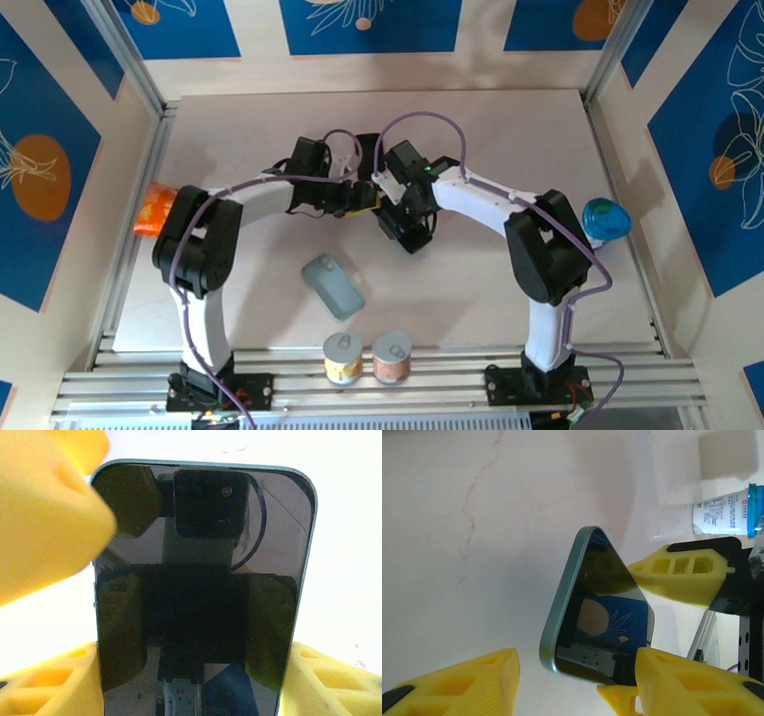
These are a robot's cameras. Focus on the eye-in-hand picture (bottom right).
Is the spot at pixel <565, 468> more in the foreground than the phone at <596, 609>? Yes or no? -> No.
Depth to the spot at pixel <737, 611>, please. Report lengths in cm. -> 14.3 cm.
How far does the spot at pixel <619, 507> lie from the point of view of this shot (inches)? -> 9.7 in.
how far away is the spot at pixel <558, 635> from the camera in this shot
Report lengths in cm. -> 9.1 cm.
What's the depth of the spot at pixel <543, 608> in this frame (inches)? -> 6.6 in.
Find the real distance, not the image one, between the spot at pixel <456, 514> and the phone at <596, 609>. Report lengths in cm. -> 9.0 cm.
